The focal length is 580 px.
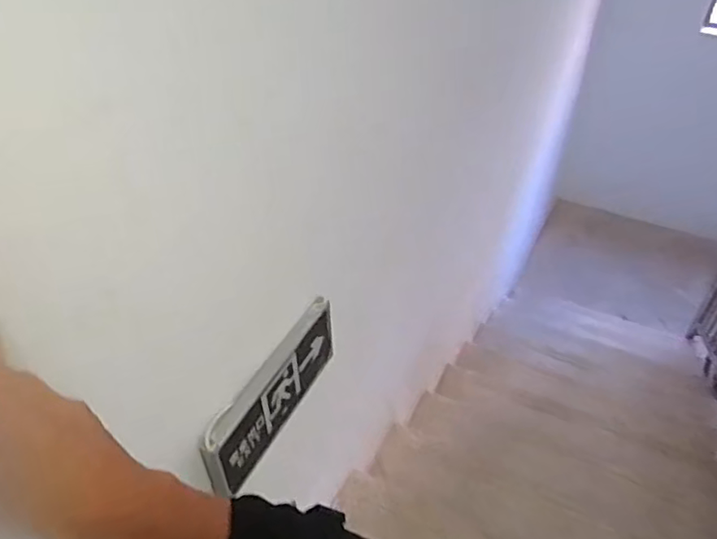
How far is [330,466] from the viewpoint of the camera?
4.990 ft

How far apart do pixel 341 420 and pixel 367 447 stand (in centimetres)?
12.3

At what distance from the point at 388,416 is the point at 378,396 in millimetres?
81

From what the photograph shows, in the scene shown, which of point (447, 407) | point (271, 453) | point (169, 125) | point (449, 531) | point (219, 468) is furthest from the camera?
point (447, 407)

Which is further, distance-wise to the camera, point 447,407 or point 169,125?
point 447,407

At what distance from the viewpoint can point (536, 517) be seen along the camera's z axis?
1564 mm

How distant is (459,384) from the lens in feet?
6.780

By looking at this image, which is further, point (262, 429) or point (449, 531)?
point (449, 531)

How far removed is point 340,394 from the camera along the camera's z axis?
1.599m

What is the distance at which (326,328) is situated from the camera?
0.995m

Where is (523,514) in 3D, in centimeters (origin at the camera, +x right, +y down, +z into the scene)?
(45.0, 66.4, 157.9)

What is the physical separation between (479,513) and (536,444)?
41.4 cm

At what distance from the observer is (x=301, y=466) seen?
4.824ft

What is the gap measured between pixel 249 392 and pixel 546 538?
43.34 inches

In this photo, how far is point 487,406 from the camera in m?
2.039

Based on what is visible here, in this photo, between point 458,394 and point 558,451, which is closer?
point 558,451

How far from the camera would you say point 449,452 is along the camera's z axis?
171.7cm

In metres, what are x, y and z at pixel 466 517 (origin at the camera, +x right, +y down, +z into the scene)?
(0.294, 0.675, 1.584)

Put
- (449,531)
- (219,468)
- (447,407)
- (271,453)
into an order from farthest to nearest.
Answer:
(447,407)
(449,531)
(271,453)
(219,468)

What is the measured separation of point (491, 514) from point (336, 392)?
0.538 meters

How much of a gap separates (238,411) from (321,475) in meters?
0.770

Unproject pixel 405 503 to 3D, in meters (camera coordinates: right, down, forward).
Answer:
(0.132, 0.659, 1.638)

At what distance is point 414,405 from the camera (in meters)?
1.802
